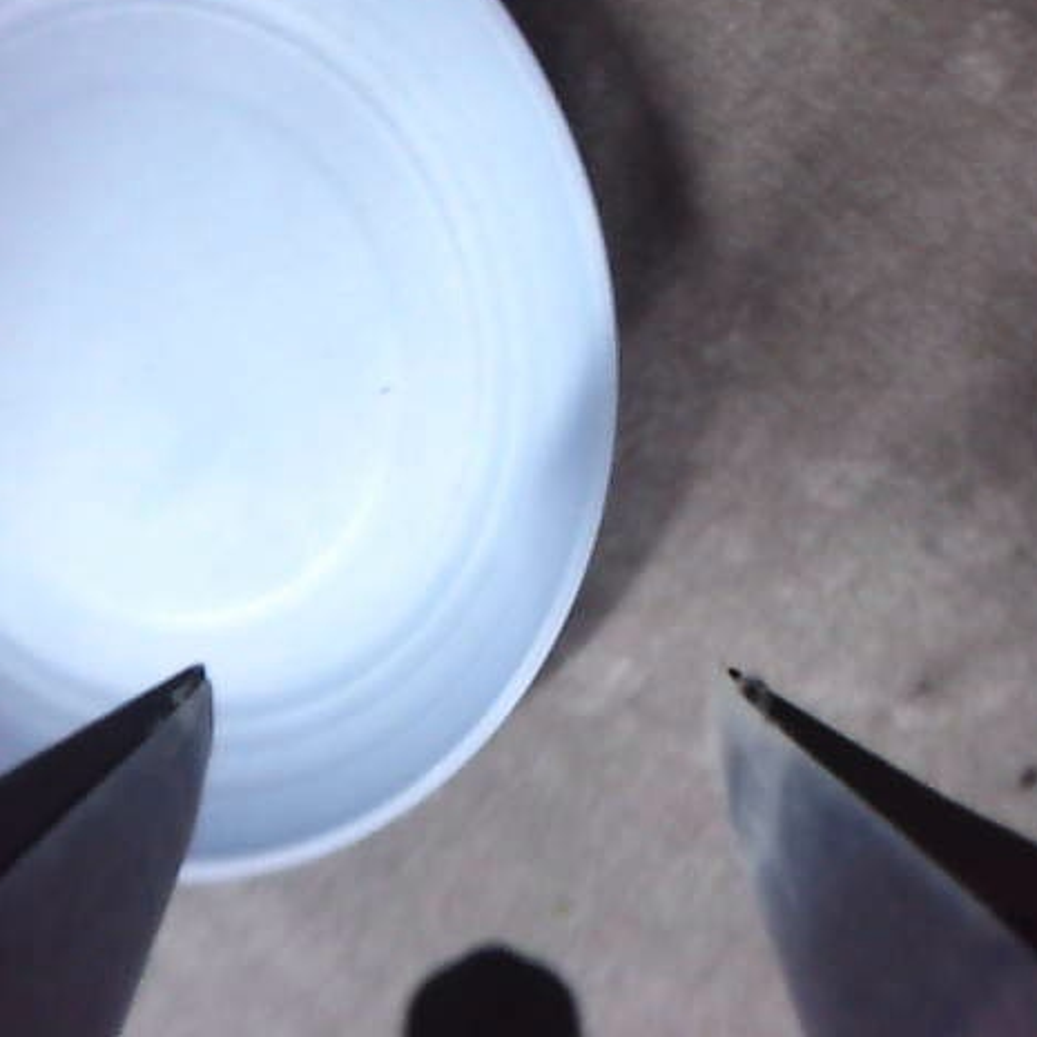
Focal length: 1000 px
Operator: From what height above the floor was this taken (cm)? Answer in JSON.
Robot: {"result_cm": 18.8}
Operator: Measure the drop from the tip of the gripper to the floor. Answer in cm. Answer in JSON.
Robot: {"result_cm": 6.8}
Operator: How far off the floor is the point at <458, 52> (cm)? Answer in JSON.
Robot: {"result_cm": 2.0}
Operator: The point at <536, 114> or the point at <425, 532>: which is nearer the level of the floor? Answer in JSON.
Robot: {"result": "point at <425, 532>"}
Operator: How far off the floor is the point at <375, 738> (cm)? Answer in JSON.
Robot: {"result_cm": 1.5}
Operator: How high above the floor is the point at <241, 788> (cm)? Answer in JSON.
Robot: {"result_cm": 1.5}
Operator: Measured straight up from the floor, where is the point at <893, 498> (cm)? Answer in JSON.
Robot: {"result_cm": 0.0}
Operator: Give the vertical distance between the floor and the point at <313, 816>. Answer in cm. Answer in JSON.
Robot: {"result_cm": 2.2}
